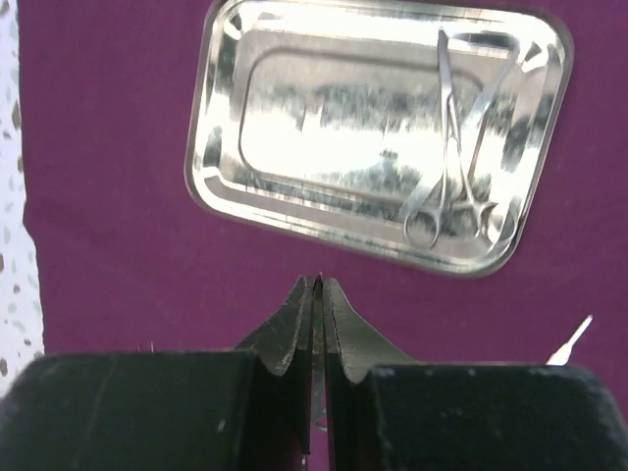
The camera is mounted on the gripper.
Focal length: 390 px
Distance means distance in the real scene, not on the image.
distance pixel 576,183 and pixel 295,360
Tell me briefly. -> Looks like 232 mm.
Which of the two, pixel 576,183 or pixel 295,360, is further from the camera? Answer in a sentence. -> It's pixel 576,183.
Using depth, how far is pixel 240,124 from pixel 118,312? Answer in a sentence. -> That's roughly 209 mm.
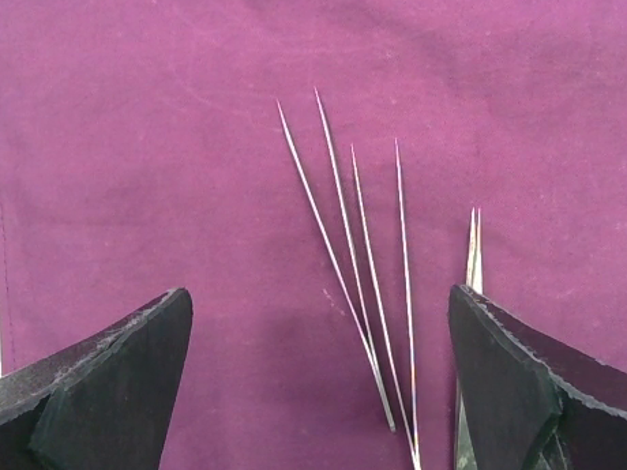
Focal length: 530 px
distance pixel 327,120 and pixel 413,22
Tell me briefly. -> Looks like 52 mm.
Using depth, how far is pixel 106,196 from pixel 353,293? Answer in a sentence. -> That's roughly 104 mm.
